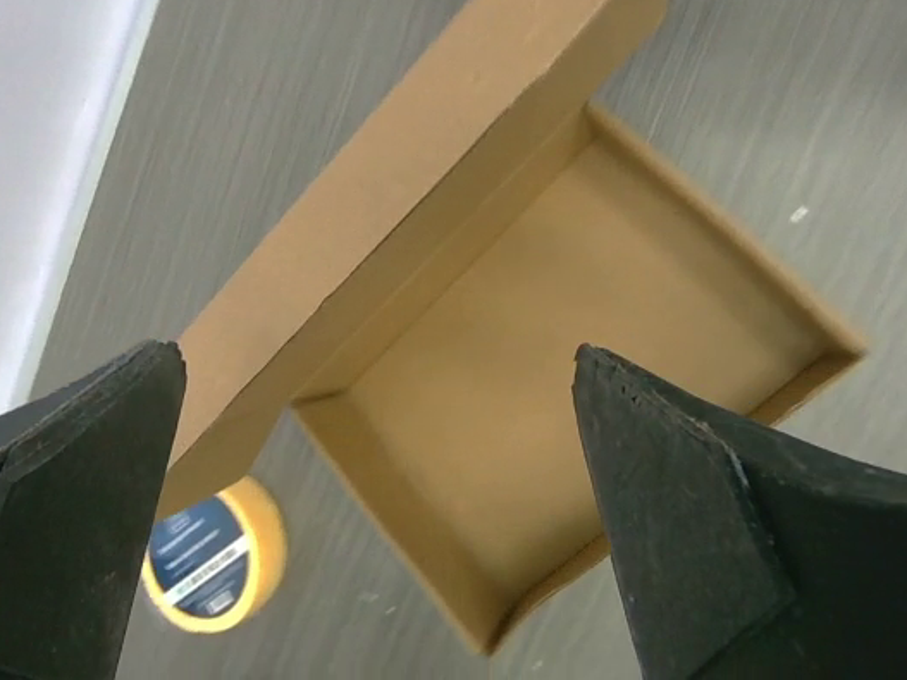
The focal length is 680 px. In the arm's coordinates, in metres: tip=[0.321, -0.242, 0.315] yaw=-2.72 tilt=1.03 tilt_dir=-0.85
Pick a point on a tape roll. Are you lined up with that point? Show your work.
Tape roll: pixel (215, 555)
Spot straight below the gripper: (590, 338)
Error right in the image ≈ -0.251 m
Error up in the image ≈ -0.152 m
Image right, in the arm's axes = (cos(yaw), sin(yaw)) = (cos(-2.72), sin(-2.72)) = (-0.912, -0.409)
Image up, in the arm's axes = (-sin(yaw), cos(yaw)) = (0.409, -0.912)
Move = error right × image right + error up × image up = -0.251 × (-0.912, -0.409) + (-0.152) × (0.409, -0.912) = (0.167, 0.241) m
Target = tip + move = (0.321, -0.242) + (0.167, 0.241) = (0.488, -0.001) m
Length of the move = √(0.167² + 0.241²) = 0.293 m
Lined up (within 0.02 m)? 0.293 ≥ 0.02, so no
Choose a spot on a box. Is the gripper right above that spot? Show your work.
Box: pixel (491, 228)
Spot straight below the gripper: (590, 338)
Error right in the image ≈ -0.054 m
Error up in the image ≈ 0.068 m
Image right, in the arm's axes = (cos(yaw), sin(yaw)) = (cos(-2.72), sin(-2.72)) = (-0.912, -0.409)
Image up, in the arm's axes = (-sin(yaw), cos(yaw)) = (0.409, -0.912)
Move = error right × image right + error up × image up = -0.054 × (-0.912, -0.409) + 0.068 × (0.409, -0.912) = (0.077, -0.040) m
Target = tip + move = (0.321, -0.242) + (0.077, -0.040) = (0.398, -0.282) m
Length of the move = √(0.077² + (-0.040)²) = 0.087 m
Lined up (within 0.02 m)? 0.087 ≥ 0.02, so no
